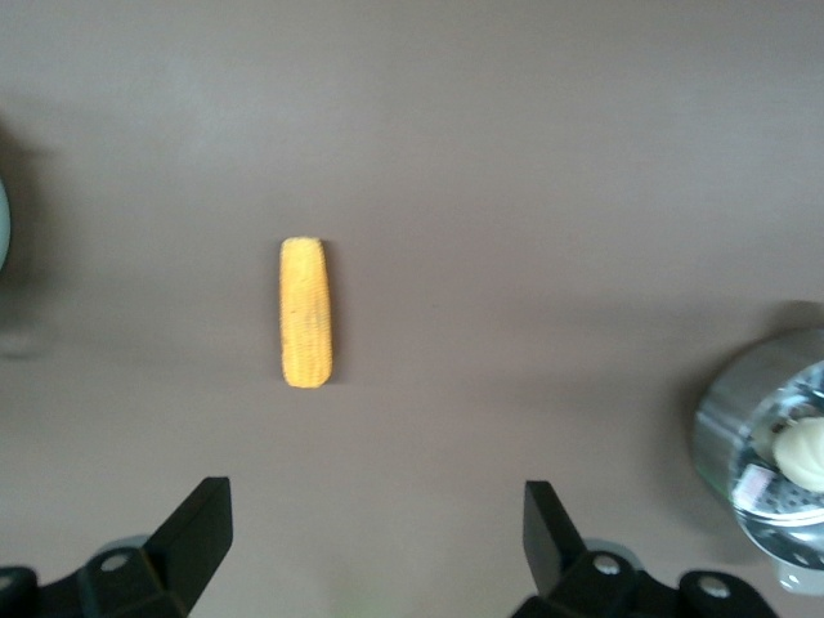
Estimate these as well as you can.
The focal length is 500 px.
[request] Tell me the distance from the viewpoint to the corn.
[A] 330 mm [B] 490 mm [C] 222 mm
[reply] B
[request] Teleop here, how wide is the corn so I can set the jaws?
[A] 28 mm [B] 48 mm
[reply] B
[request] What is the length of the corn at its widest or tallest, whichever is longer?
[A] 154 mm [B] 332 mm [C] 226 mm
[reply] A
